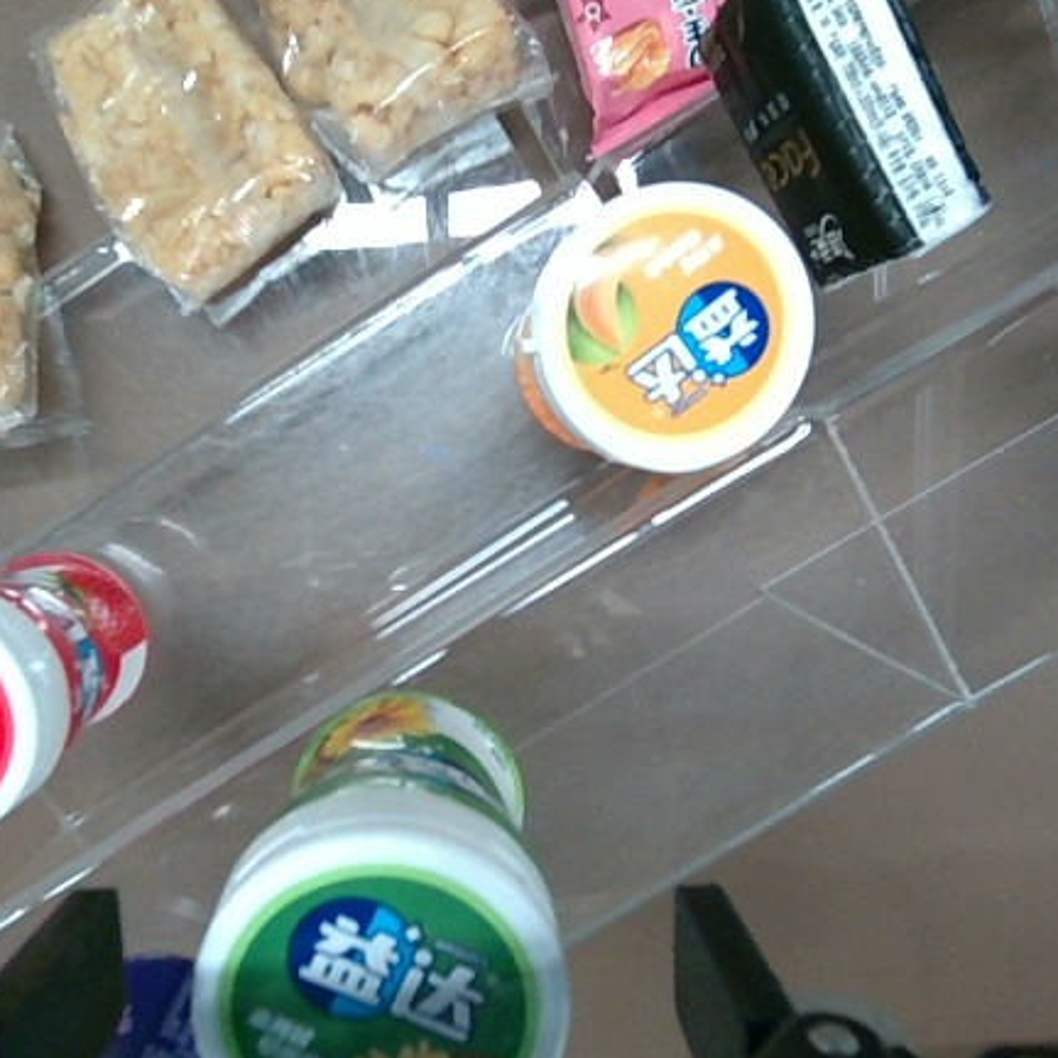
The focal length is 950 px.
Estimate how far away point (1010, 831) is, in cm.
37.3
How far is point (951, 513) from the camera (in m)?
0.35
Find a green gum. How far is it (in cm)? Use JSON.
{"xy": [383, 978], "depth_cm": 13.3}
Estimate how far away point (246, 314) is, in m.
0.34
